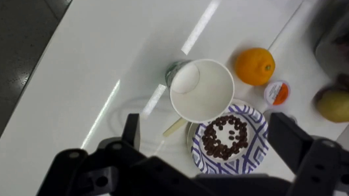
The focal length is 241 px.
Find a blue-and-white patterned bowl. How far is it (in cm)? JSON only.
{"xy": [255, 132], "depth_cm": 46.1}
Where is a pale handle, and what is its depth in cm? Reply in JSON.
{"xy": [175, 127], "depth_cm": 44.7}
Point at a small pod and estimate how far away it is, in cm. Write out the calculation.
Location: (277, 93)
Opposite edges: (263, 96), (289, 90)
Size in the image = √((289 - 263)² + (96 - 90)²) = 27 px
True size ≈ 4.7 cm
Depth = focal length · true size / size in the image = 241 · 4.7 / 27 = 42.0 cm
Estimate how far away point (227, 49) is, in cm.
42.2
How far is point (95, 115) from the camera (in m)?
0.420
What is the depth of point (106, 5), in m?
0.374
